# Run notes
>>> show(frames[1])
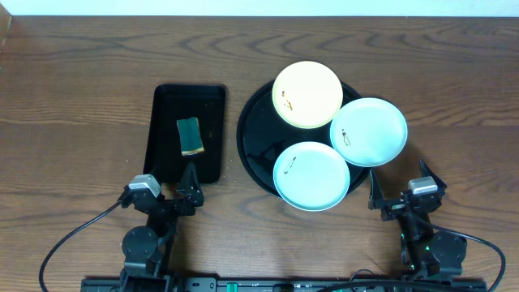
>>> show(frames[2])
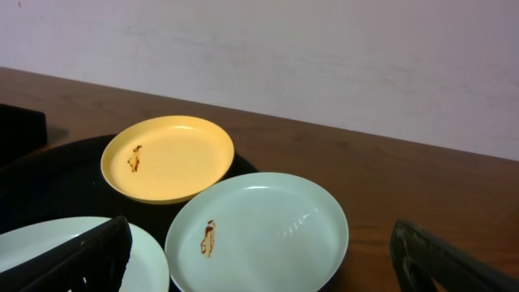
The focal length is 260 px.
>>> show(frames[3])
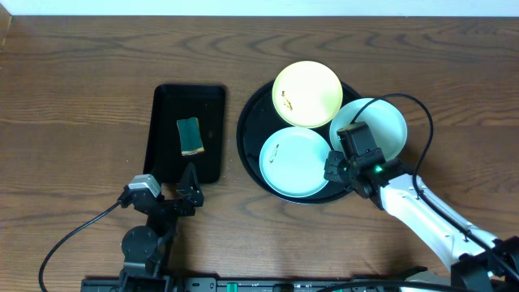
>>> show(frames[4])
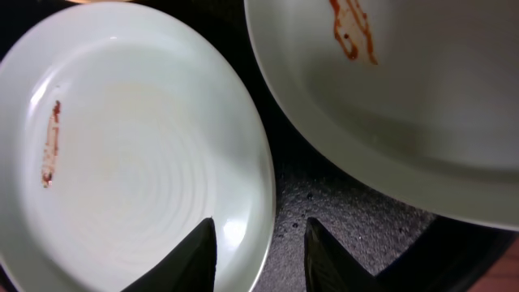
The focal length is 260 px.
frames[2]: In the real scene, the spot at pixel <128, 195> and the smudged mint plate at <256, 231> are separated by 15.9 cm, point to point.
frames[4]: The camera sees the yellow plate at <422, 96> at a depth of 10.2 cm.
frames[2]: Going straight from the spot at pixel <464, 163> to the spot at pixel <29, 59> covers 102.2 cm.
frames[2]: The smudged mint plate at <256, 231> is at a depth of 28.5 cm.
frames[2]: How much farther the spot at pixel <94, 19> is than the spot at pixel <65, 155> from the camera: 20.7 cm.
